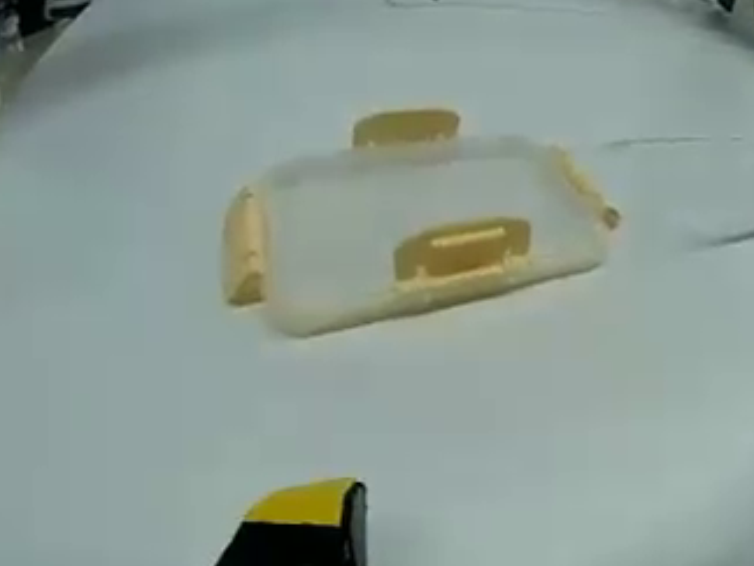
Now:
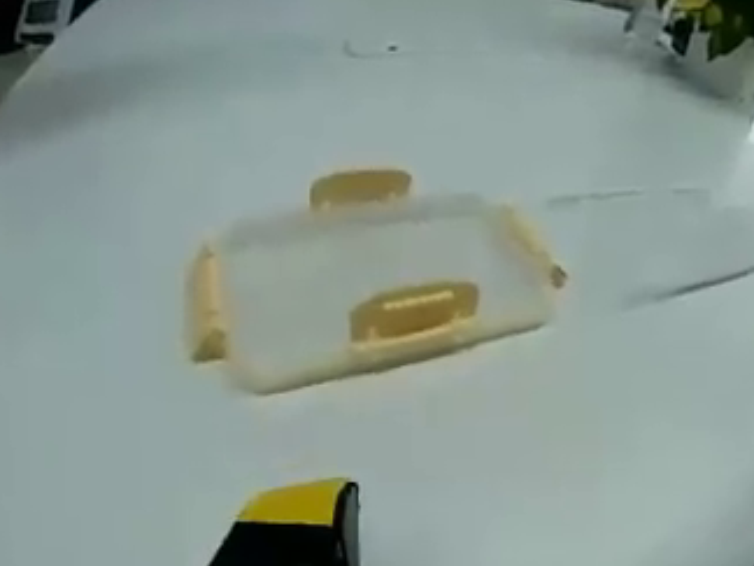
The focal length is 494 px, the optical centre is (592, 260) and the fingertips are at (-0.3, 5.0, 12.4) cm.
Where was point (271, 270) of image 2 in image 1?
[313, 208]
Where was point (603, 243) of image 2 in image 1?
[656, 187]
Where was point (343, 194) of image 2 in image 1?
[388, 134]
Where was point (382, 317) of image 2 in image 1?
[430, 255]
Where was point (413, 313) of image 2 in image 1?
[461, 250]
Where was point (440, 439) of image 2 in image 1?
[489, 383]
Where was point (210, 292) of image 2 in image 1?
[248, 233]
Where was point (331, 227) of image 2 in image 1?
[376, 166]
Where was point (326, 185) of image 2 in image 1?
[371, 124]
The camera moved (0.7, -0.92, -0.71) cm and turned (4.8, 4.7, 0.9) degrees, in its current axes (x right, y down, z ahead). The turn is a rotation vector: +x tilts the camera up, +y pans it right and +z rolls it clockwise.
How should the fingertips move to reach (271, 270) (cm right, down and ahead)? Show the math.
Same point in image 1: (313, 208)
Lens distortion: too large to triangulate
Depth by eye ≈ 21.6 cm
Right of the camera ≈ -16.5 cm
Down from the camera ≈ 0.5 cm
From the fingertips = (right, down, depth) − fingertips = (-16.5, 0.5, 21.6) − (-0.3, 5.0, 12.4) = (-16.2, -4.5, 9.2) cm
Between the fingers? no
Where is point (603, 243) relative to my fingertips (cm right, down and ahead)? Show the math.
Same point in image 1: (656, 187)
Lens distortion: too large to triangulate
Depth by eye ≈ 33.7 cm
Right of the camera = (x − centre x) × depth ÷ focal length = (603 − 592) × 33.7 ÷ 494 = 0.8 cm
Down from the camera = (y − centre y) × depth ÷ focal length = (243 − 260) × 33.7 ÷ 494 = -1.2 cm
From the fingertips = (right, down, depth) − fingertips = (0.8, -1.2, 33.7) − (-0.3, 5.0, 12.4) = (1.1, -6.2, 21.3) cm
Between the fingers? no
